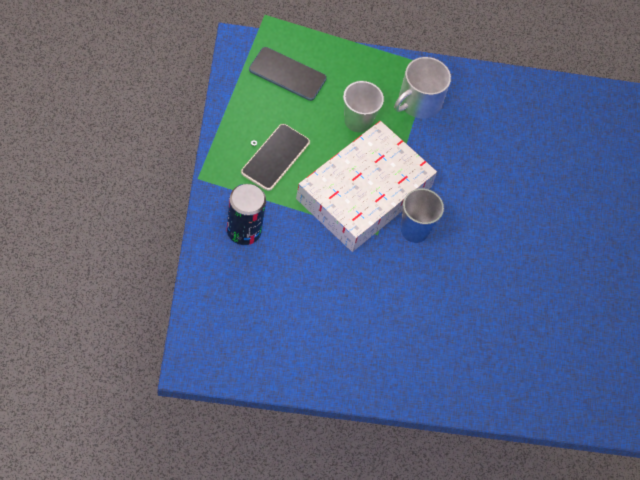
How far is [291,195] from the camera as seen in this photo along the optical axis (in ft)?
8.332

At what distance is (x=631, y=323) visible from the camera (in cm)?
248.6

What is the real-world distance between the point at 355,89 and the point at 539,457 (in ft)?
3.201

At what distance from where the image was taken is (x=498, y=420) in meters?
2.359

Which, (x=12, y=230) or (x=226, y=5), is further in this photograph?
(x=226, y=5)

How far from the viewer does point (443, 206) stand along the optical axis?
2456mm

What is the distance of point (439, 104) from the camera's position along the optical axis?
8.660 ft

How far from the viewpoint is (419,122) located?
2657mm

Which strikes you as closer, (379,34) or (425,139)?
(425,139)

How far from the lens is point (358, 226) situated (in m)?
2.456

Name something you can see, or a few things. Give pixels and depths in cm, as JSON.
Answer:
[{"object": "phone", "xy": [287, 73], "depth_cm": 266.9}, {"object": "cup", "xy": [361, 105], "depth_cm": 264.0}]

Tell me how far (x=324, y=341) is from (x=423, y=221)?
32.3 cm

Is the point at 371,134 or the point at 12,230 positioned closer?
the point at 371,134

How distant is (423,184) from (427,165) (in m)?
0.040

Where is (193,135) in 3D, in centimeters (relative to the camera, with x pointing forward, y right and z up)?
(330.4, -31.6, 26.1)

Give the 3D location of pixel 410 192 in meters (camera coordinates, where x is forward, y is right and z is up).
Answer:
(2.463, 0.169, 0.089)

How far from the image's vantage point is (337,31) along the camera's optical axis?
3.515 m

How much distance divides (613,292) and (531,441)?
1.152 feet
